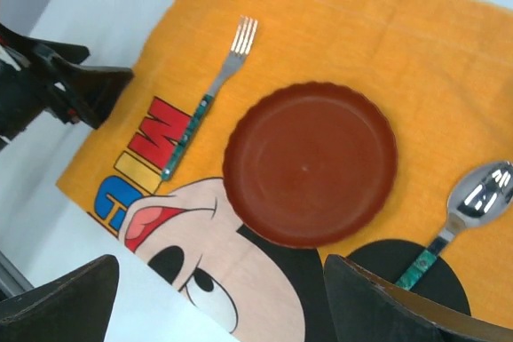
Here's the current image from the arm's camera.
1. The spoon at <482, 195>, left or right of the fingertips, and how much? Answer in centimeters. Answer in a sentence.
To be in line with the spoon at <482, 195>, the fingertips should slide 22.1 centimeters right.
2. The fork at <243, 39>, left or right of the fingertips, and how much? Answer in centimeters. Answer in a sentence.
To be in line with the fork at <243, 39>, the fingertips should slide 2.3 centimeters right.
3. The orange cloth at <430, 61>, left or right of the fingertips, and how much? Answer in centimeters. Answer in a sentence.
To be in line with the orange cloth at <430, 61>, the fingertips should slide 20.7 centimeters right.
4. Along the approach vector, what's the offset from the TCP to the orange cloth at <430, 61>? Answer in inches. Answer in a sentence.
In the gripper's forward direction, the gap from the tips to the orange cloth at <430, 61> measures 10.2 inches.
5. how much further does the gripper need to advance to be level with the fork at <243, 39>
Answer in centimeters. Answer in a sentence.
The gripper's remaining advance to be level with the fork at <243, 39> is 35.3 centimeters.
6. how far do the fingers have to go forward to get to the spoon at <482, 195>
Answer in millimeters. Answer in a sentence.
The along-axis distance from the fingertips to the spoon at <482, 195> works out to 121 millimeters.
